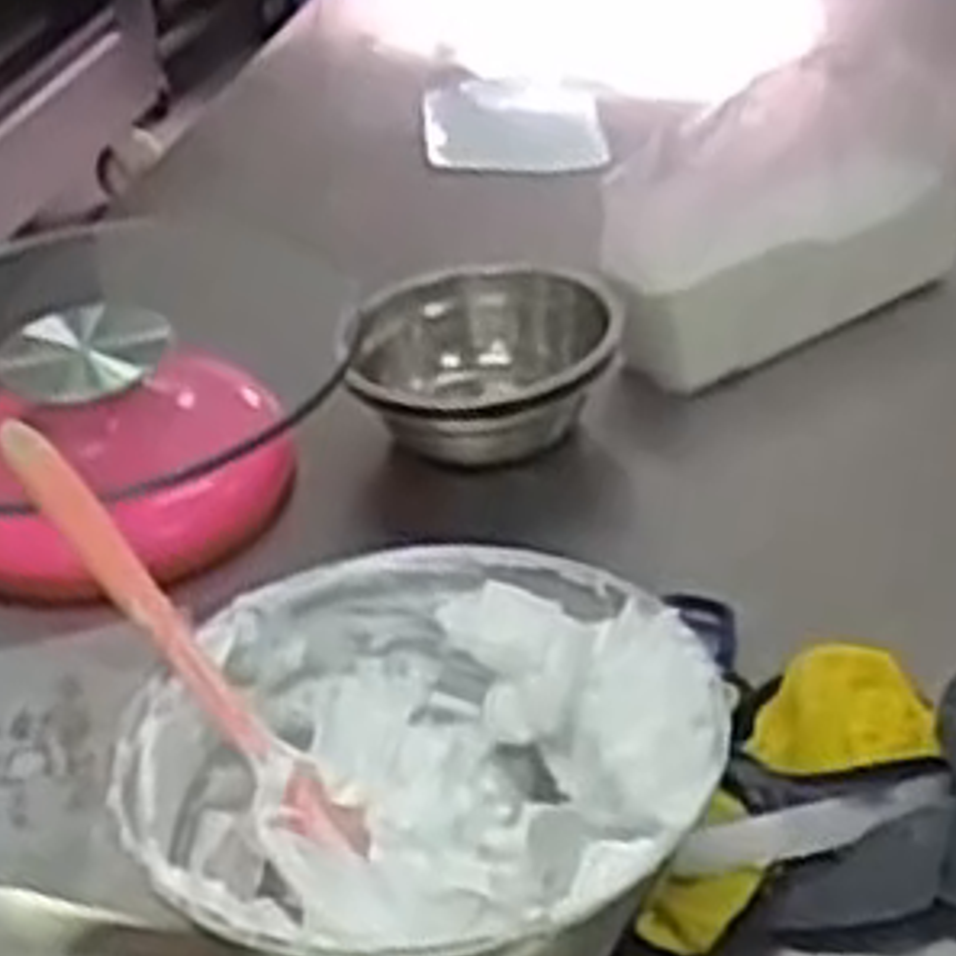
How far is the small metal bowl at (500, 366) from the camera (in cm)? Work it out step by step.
Edge pixels: (345, 355), (618, 355)
Physical size ≈ 14.5 cm
Size in pixels = 618 - 345 = 273 px
Focal length ≈ 1970 px
Depth = focal length * physical size / size in pixels = 1970 * 14.5 / 273 = 104.6 cm
